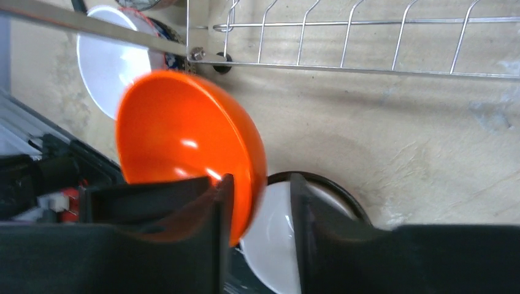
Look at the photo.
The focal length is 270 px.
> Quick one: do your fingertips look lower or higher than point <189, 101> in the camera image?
lower
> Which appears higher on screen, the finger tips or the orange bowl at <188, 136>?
the orange bowl at <188, 136>
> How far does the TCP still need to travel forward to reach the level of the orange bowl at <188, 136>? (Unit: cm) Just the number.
4.6
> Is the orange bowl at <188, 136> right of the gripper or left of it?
left
